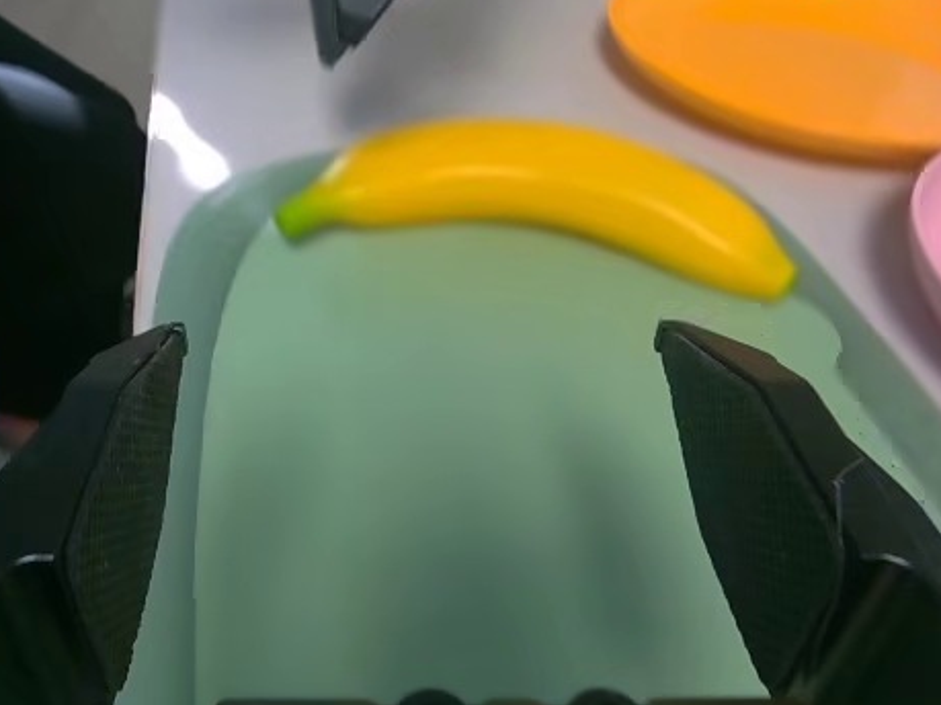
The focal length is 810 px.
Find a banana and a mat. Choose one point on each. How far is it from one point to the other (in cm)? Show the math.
Banana: pixel (542, 195), depth ≈ 26.7 cm
Mat: pixel (472, 488), depth ≈ 20.2 cm
Offset across the image ≈ 8.8 cm
Depth offset = 26.7 - 20.2 = 6.5 cm
Distance = √(offset across the image² + depth offset²) = √(8.8² + 6.5²) = 10.9 cm
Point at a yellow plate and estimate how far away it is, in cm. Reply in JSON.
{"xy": [806, 48], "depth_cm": 38.2}
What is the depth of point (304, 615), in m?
0.18
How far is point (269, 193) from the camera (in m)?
0.30
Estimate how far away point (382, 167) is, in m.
0.27
